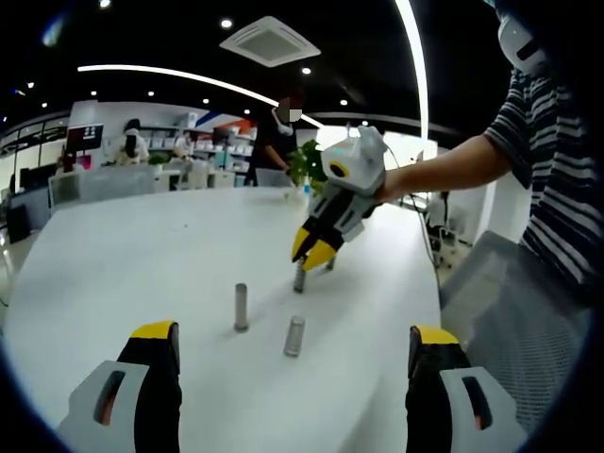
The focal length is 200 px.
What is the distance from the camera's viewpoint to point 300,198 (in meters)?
1.15

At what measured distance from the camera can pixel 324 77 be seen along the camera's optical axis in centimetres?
303.4

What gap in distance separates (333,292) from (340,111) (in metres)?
5.36

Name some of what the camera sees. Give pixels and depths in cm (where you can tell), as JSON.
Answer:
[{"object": "loose spring", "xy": [294, 336], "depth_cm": 19.7}, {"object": "grey mesh chair", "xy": [519, 302]}, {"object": "bare metal pin", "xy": [241, 307], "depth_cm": 18.5}]

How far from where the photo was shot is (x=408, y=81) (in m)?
2.31

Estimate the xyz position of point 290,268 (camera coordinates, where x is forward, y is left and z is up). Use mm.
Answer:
(353, 14, -61)

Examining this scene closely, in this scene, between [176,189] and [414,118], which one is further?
[414,118]

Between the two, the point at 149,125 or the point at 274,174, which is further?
the point at 149,125

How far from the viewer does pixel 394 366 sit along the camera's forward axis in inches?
6.39

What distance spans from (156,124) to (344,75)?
4210 millimetres

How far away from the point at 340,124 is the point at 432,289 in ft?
18.70

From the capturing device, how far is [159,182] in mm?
2121

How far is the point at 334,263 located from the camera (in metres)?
0.37

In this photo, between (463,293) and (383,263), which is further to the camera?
(383,263)

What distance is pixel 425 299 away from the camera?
0.29m

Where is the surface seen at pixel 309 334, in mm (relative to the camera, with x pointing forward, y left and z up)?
(207, -13, -114)

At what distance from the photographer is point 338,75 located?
2.82 metres

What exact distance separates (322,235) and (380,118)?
514.5 cm
